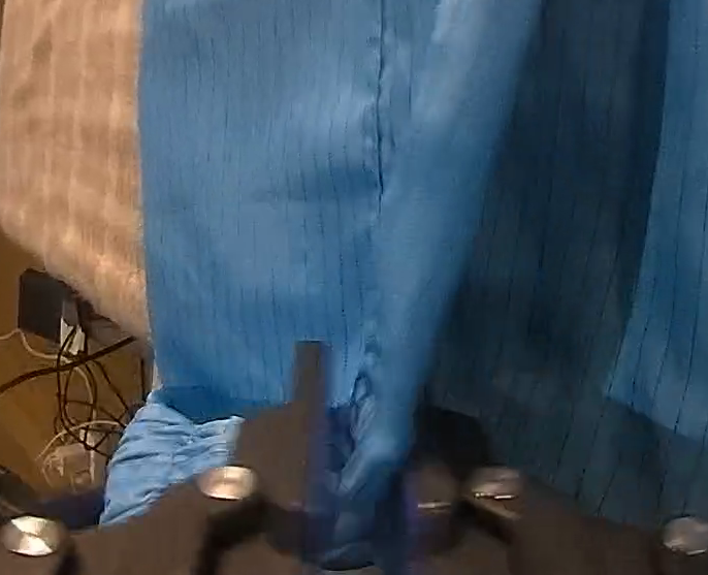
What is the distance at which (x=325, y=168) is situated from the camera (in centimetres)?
12.6

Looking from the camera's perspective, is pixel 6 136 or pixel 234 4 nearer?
pixel 234 4

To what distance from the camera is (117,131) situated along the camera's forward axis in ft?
0.821

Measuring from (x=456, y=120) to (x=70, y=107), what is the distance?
0.263m

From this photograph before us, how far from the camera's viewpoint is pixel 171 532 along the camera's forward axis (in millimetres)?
75

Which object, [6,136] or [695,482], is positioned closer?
[695,482]

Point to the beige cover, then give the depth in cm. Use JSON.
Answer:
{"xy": [73, 53], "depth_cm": 28.0}

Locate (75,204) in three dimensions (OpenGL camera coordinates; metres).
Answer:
(-0.137, 0.037, -0.291)

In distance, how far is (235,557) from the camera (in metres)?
0.076

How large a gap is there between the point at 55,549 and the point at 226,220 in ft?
0.293

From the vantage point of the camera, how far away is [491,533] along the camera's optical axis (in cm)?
8.1

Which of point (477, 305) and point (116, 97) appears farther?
point (116, 97)

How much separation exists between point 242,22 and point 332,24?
0.091ft

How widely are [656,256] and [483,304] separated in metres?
0.034

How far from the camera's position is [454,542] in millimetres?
81

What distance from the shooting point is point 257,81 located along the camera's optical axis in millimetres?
136

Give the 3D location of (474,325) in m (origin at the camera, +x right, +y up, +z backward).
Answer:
(0.023, -0.008, -0.120)

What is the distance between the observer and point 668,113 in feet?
0.316
